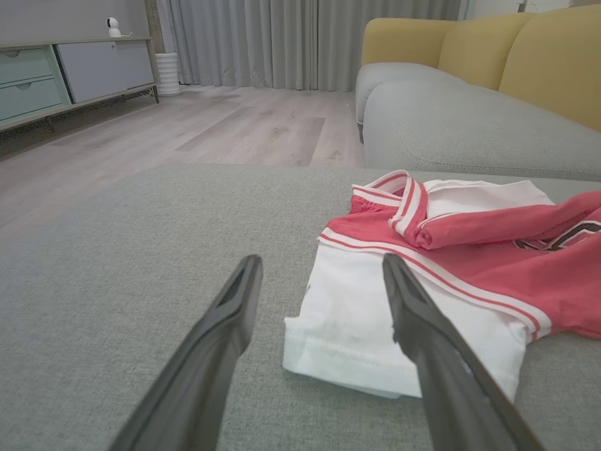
Depth of the point at column 255, row 286 from the viewer?

9 cm

From the low cabinet @ column 14, row 88, how far is the collar @ column 404, row 201?

205 cm

Camera-to-low cabinet @ column 14, row 88 range?

152 cm

the point at column 414, row 302 or the collar @ column 404, row 201 nearer to camera

the point at column 414, row 302

Looking at this photo, what's the depth of the point at column 366, row 235?

24 cm

From this vantage point, how far off is the point at column 312, row 42?

324 cm

